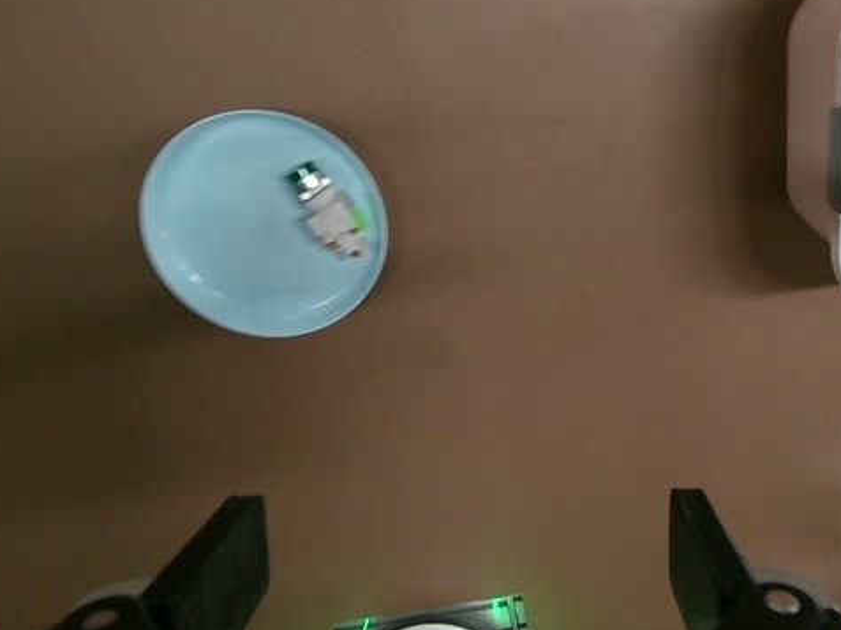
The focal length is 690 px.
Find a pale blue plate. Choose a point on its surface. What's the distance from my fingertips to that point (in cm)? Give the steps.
Where the fingertips would meet: pixel (472, 508), depth ≈ 16.4 cm
Pale blue plate: pixel (233, 249), depth ≈ 54.1 cm
Ahead = object depth - fingertip depth = 54.1 - 16.4 = 37.7 cm
Right of the fingertips ≈ -21.3 cm
Down from the fingertips ≈ -6.2 cm
Total distance = sqrt(ahead^2 + right^2 + down^2) = sqrt(37.7^2 + (-21.3)^2 + (-6.2)^2) = 43.7 cm
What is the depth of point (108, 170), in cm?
51.5
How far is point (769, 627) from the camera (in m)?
0.098
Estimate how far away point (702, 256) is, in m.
0.576
